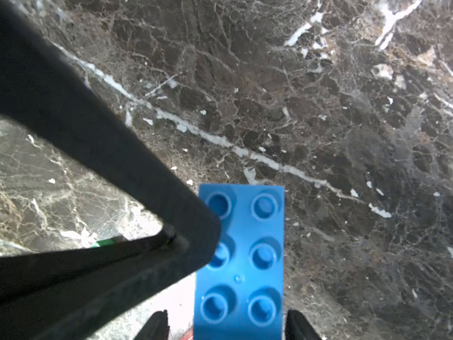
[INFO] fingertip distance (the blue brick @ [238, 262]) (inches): 1.1
